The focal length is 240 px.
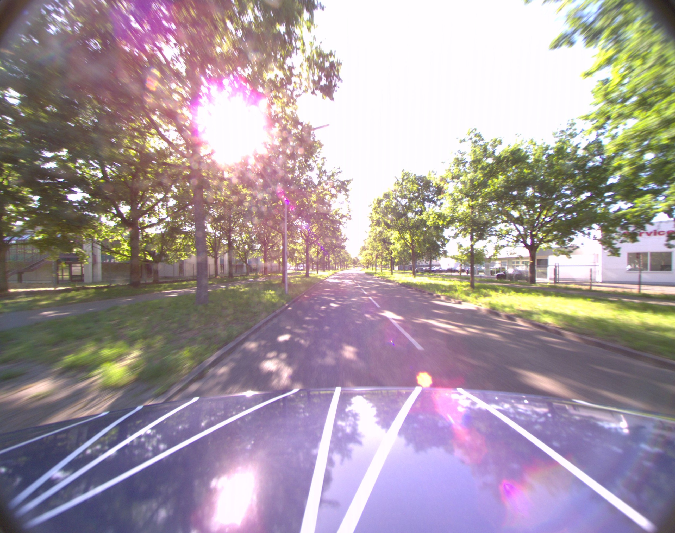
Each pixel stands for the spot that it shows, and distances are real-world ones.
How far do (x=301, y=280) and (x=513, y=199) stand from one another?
19203 millimetres

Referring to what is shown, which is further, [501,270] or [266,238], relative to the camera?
[501,270]

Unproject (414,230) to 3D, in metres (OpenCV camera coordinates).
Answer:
(7.46, -3.83, 23.26)

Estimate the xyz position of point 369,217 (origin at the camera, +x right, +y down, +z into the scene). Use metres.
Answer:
(3.42, -5.72, 26.22)

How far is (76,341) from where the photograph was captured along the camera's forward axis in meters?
4.84

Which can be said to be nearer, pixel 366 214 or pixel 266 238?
pixel 366 214

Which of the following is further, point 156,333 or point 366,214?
point 366,214

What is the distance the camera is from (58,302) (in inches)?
392

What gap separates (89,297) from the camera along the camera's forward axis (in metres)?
11.3

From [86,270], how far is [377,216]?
38.7 meters

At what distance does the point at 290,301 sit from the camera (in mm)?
10569

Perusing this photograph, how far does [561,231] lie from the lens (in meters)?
15.2

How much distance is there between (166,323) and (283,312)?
3.50 metres

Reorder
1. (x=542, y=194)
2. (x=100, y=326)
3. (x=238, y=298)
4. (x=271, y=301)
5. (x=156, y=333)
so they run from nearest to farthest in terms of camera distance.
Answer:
(x=156, y=333) < (x=100, y=326) < (x=271, y=301) < (x=238, y=298) < (x=542, y=194)

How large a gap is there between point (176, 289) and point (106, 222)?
44.2ft

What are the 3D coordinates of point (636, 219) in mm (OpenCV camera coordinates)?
(13016, -2175, 10375)

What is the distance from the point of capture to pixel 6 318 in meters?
7.07

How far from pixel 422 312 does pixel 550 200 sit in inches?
536

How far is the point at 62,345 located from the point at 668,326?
13.6 m

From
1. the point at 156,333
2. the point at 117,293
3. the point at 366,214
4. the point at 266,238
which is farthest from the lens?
the point at 266,238

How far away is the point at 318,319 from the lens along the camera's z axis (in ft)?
25.0

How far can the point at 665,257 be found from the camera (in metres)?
26.4

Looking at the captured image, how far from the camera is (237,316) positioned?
7314 mm
